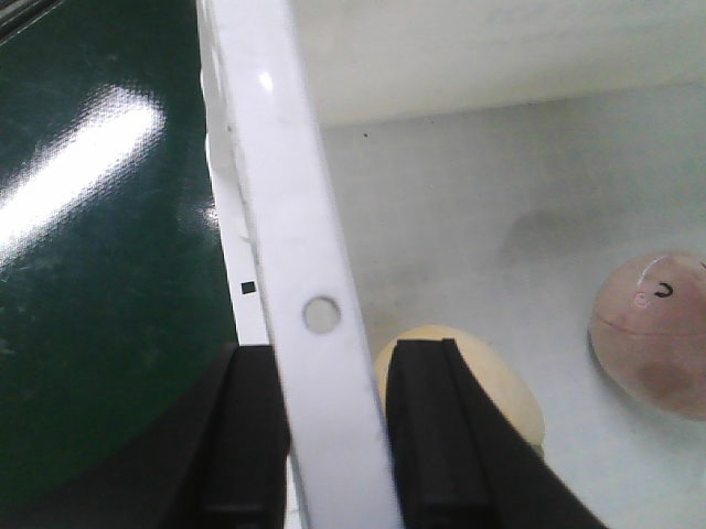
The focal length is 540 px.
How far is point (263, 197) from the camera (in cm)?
9.1
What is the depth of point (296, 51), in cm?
10.0
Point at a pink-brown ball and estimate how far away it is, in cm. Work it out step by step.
Location: (656, 341)
Edge pixels: (646, 256), (646, 402)
Apparent size = 402 − 256 = 146 px
Real size ≈ 8.1 cm
Distance = focal length × real size / apparent size = 540 × 8.1 / 146 = 30.0 cm
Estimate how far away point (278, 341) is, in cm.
8.5
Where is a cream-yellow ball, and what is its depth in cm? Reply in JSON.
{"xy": [502, 385], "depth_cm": 25.5}
